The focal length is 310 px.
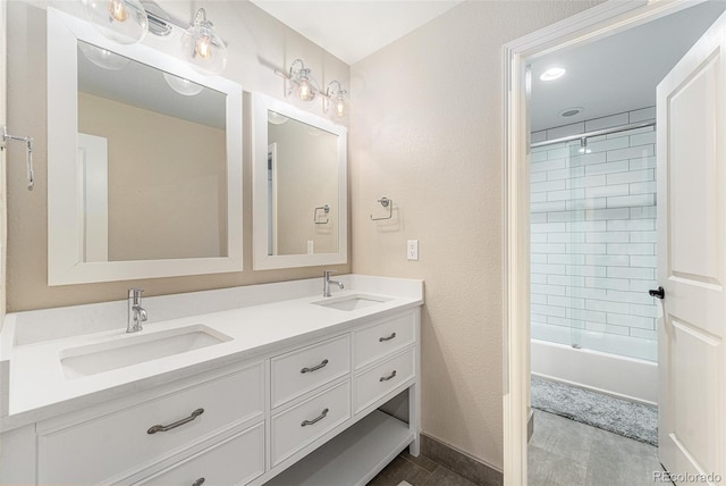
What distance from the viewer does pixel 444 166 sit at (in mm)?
1675

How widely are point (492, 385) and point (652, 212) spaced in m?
2.35

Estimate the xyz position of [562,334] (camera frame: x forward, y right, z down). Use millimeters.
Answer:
(2967, 1912, 877)

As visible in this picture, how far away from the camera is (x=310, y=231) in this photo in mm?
1907

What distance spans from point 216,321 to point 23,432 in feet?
2.16

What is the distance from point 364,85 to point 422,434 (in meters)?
2.17

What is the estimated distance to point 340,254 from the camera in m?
2.06

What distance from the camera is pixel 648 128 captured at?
2.60 meters

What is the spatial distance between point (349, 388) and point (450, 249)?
0.86m

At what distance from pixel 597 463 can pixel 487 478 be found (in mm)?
649

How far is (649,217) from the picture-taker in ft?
8.70

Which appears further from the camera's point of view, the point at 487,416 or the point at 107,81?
the point at 487,416

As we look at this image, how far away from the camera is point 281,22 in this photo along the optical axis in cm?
173

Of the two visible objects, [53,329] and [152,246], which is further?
[152,246]

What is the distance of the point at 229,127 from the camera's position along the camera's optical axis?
59.1 inches

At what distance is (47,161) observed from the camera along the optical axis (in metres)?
1.04

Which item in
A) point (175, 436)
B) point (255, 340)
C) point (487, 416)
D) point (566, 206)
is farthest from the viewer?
point (566, 206)

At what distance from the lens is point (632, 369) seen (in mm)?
2230

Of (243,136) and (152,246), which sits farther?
(243,136)

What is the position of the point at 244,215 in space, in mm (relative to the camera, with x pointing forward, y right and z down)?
(1570, -603, -141)

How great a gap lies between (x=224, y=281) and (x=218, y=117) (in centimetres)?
78

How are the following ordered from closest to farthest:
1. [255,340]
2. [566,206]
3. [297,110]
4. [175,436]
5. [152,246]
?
1. [175,436]
2. [255,340]
3. [152,246]
4. [297,110]
5. [566,206]

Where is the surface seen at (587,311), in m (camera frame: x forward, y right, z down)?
(2.86, 2.07, 0.63)
